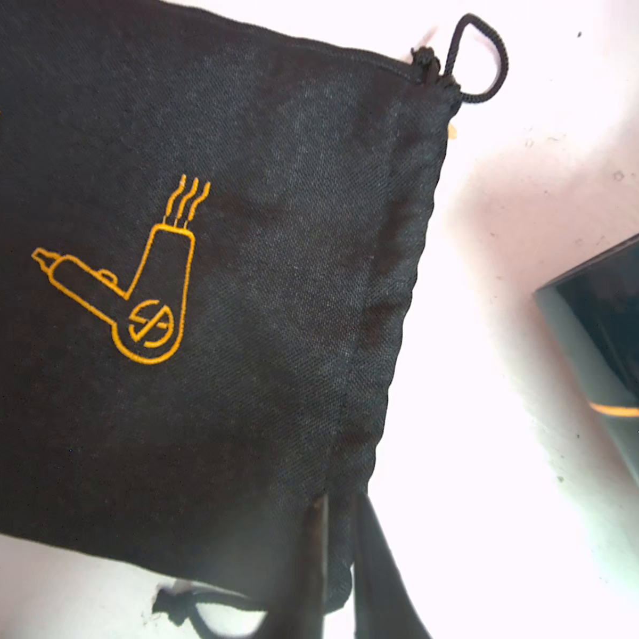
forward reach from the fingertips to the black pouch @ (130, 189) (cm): 8.9
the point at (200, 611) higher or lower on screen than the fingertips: lower
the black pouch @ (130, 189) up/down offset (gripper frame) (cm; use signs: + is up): 6.4
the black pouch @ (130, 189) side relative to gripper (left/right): left
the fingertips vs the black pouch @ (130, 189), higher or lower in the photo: lower
